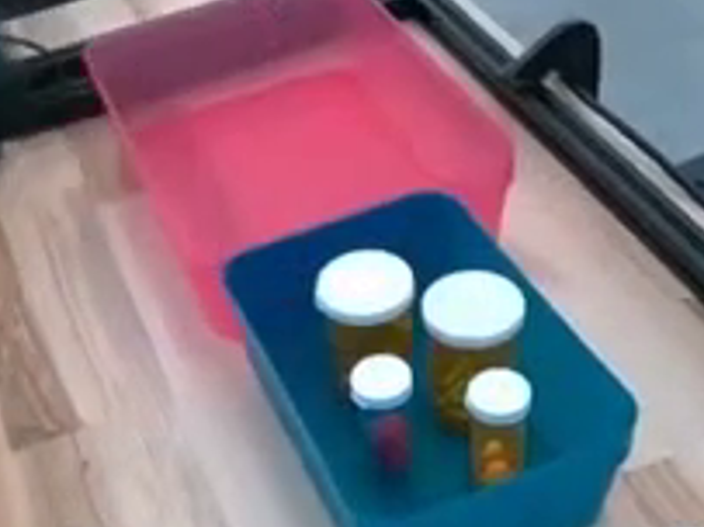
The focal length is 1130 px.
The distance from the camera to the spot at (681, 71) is 235.8 centimetres.
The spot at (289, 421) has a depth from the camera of 52.0 centimetres.
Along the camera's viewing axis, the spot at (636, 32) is 249.3 centimetres out.
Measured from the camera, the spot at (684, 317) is 59.7 centimetres away.
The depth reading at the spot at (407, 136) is 75.1 centimetres.
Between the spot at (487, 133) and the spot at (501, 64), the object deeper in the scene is the spot at (501, 64).
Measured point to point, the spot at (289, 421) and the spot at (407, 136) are 28.5 centimetres apart.
